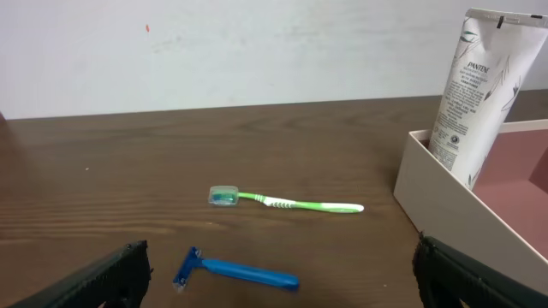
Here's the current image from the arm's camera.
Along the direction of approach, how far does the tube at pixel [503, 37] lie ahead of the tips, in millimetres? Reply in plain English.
Measured along the approach axis, the fingertips are short of the tube at pixel [503, 37] by 157 millimetres.
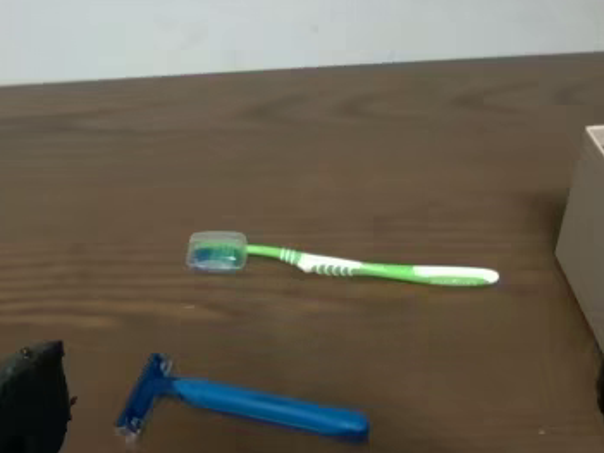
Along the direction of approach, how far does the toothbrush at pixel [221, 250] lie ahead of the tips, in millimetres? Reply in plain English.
Measured along the approach axis, the fingertips are short of the toothbrush at pixel [221, 250] by 219 millimetres.
